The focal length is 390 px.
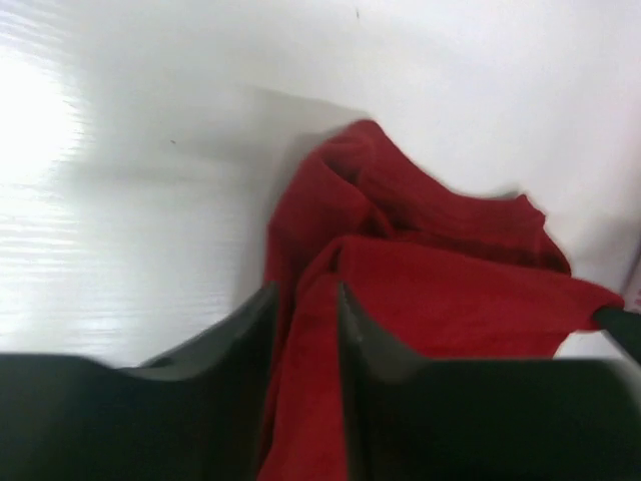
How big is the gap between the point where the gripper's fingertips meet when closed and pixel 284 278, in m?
0.05

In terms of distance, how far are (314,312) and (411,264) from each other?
61 mm

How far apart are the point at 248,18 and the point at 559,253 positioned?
27.6 cm

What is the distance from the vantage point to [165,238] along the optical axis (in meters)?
0.18

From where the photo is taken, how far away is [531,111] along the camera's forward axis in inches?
10.07

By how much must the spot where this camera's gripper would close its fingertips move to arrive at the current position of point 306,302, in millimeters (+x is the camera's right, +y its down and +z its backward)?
(-1, 13, -51)

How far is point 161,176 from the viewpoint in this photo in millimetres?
168

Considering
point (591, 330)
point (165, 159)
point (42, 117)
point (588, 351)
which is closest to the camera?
point (42, 117)

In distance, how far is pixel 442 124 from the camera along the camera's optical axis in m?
0.23

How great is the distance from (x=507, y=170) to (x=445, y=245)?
0.07 metres

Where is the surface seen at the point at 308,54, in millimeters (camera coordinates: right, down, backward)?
(-5, -87, -179)

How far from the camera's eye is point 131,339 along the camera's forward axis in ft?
0.61

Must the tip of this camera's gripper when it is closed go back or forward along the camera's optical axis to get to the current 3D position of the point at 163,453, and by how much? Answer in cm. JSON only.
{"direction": "back", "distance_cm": 10.2}

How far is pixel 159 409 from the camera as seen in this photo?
0.148 feet

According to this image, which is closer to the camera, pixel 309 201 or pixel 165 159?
pixel 165 159

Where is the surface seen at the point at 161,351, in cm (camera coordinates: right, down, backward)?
(-7.9, 5.3, -19.4)

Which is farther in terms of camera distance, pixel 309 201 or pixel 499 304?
pixel 499 304

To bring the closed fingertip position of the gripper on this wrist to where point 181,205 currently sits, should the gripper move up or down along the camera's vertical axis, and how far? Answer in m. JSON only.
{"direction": "up", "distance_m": 0.034}

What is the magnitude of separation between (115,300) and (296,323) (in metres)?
0.09

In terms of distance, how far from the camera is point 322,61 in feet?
0.60

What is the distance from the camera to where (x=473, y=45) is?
0.22 metres

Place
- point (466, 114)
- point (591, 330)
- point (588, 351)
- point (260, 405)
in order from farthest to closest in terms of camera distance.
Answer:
point (588, 351), point (591, 330), point (466, 114), point (260, 405)

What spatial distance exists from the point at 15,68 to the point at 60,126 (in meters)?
0.02

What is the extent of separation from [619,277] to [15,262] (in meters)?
0.48

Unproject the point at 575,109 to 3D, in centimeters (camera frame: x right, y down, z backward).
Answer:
(18.0, -9.5, -27.4)

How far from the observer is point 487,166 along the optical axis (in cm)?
25.4

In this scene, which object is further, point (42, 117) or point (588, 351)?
point (588, 351)
